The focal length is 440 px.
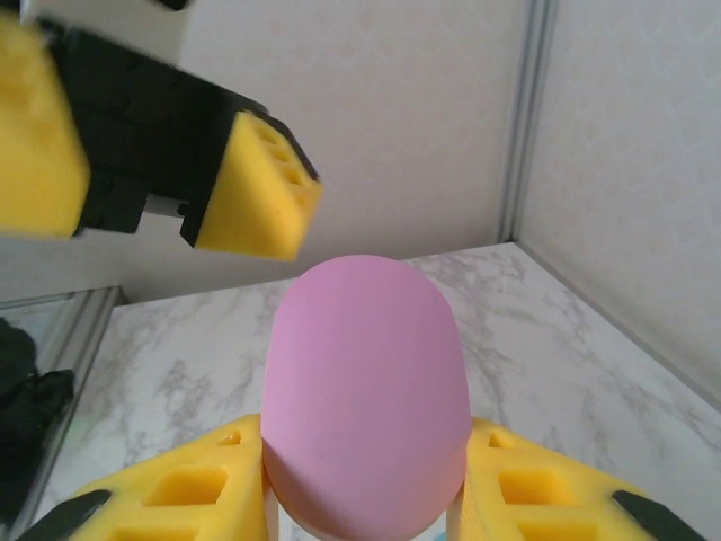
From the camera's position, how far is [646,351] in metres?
0.583

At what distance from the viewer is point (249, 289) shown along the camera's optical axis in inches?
28.75

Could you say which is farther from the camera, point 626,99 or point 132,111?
point 626,99

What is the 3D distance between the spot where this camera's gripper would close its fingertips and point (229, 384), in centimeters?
49.4

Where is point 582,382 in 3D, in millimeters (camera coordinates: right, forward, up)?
(266, 527, -135)

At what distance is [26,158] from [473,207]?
827mm

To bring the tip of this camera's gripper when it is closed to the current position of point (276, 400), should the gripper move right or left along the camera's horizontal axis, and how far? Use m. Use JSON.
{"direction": "left", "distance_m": 0.017}

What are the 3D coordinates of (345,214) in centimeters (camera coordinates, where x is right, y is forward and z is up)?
(-3.1, 79.4, 10.0)

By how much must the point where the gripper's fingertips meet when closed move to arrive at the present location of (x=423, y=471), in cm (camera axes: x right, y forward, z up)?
(1.0, -1.7, 0.0)

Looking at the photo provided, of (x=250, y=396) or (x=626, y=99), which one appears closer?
(x=250, y=396)

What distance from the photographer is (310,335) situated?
0.088 metres

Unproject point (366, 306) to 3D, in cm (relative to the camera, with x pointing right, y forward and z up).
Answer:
(0.1, 9.0, -0.7)

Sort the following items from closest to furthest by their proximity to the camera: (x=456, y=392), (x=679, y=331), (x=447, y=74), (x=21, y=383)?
(x=456, y=392) → (x=21, y=383) → (x=679, y=331) → (x=447, y=74)

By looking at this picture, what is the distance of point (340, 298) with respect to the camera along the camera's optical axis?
0.090 metres

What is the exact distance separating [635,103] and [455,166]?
1.012 feet

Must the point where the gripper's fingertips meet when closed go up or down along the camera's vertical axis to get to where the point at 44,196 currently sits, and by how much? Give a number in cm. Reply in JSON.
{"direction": "up", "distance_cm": 5.2}

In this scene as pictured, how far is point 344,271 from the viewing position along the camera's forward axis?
92 millimetres

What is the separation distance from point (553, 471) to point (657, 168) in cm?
59.8

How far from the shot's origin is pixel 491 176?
2.743 ft

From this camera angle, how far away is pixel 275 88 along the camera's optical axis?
65.5 cm

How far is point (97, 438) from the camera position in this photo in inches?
18.95

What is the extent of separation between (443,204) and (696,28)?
17.52 inches

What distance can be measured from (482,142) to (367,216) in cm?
24.7

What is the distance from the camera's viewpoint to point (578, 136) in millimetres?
667

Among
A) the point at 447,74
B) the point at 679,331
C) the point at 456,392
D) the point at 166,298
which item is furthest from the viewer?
the point at 166,298

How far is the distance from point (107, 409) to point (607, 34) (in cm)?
79.3

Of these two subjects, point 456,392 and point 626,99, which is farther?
point 626,99
